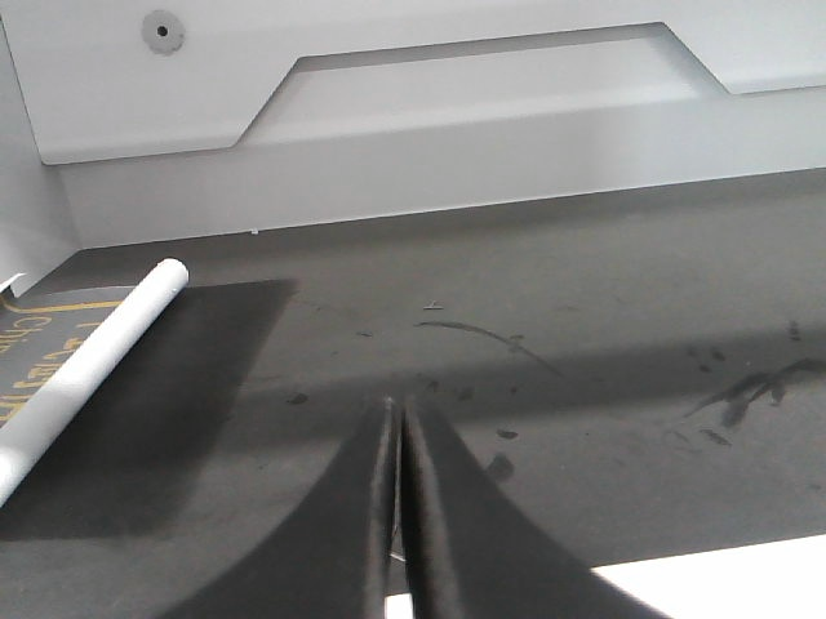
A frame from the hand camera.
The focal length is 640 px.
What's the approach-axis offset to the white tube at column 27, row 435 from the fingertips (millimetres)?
256mm
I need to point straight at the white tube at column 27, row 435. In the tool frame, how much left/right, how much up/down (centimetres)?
left by 23.7cm / down by 17.7cm
